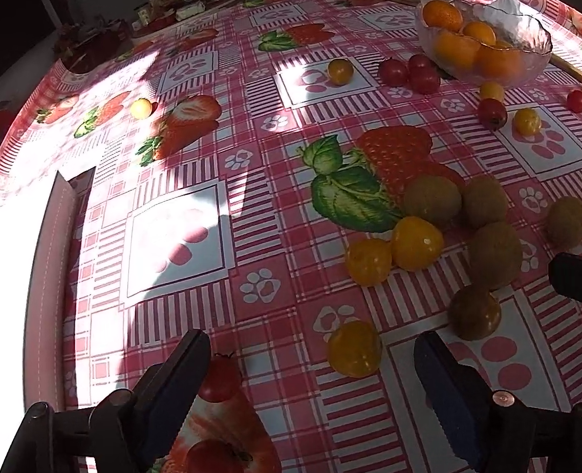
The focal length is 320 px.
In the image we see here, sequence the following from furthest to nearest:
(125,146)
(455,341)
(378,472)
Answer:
(125,146) > (455,341) > (378,472)

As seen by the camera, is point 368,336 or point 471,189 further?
point 471,189

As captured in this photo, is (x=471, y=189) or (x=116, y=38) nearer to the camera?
(x=471, y=189)

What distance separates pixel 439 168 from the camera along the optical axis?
0.530 ft

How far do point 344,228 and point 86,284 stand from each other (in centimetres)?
16.4

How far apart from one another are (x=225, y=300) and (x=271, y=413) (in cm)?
5.7

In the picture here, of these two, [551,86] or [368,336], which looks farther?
[551,86]

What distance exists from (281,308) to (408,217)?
2.67 inches

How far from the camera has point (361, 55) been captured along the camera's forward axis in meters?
0.25

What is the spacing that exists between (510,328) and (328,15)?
15.91 inches

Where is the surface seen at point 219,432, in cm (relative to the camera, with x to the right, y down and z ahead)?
(-3.1, 8.2, 11.2)

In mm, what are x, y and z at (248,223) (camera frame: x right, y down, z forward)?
(-23, -7, 168)

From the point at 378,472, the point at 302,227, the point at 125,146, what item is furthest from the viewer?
the point at 125,146

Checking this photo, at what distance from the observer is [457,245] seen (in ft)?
0.44

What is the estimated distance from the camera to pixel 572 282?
0.09 meters

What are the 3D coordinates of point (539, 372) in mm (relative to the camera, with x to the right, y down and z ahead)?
(104, 57, 93)

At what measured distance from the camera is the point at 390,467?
91mm

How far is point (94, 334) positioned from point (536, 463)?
229 millimetres

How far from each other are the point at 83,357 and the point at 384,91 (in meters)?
0.27

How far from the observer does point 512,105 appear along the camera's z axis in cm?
18.2

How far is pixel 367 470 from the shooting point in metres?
0.09

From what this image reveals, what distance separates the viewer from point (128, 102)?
0.31 m

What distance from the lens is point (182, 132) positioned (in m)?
0.23
